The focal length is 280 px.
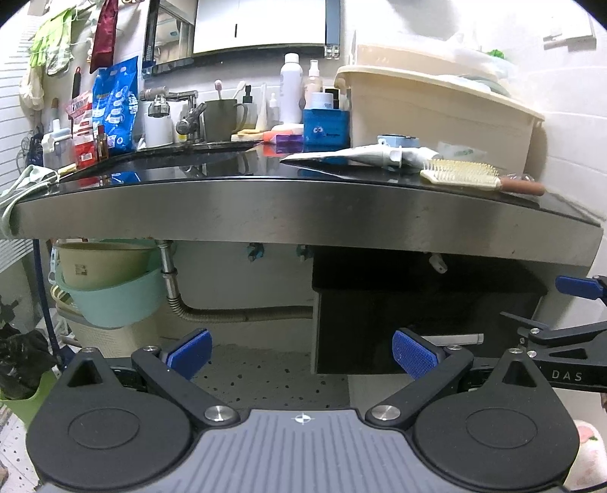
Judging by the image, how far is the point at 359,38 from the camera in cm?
40.9

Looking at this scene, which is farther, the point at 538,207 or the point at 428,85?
the point at 428,85

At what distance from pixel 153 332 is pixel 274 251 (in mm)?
473

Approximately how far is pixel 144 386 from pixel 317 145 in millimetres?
533

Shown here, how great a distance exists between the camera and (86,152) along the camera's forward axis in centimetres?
54.4

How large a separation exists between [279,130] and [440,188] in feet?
1.426

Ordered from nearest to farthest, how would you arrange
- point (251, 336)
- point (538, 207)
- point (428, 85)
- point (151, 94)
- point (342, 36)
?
point (538, 207), point (428, 85), point (151, 94), point (342, 36), point (251, 336)

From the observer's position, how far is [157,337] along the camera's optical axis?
0.831 metres

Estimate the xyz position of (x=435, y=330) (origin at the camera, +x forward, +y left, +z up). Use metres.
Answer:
(0.431, -0.219, -0.112)

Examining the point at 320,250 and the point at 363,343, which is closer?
the point at 363,343

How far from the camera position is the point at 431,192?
0.263 m

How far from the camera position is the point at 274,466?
44 millimetres

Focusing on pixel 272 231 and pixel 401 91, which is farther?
pixel 401 91

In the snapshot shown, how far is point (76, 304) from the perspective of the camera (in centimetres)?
55.5

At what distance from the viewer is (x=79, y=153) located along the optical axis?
0.531 m

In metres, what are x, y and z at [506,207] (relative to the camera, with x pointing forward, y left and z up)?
(0.261, -0.234, 0.066)

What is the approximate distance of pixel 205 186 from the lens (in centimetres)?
27.2

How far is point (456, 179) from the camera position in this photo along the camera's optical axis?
10.93 inches

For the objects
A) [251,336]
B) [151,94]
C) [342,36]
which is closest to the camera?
[151,94]

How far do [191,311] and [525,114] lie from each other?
88.1 cm

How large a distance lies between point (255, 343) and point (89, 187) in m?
0.890

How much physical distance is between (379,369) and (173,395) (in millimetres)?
477

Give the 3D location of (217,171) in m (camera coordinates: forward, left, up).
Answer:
(0.299, 0.099, 0.105)
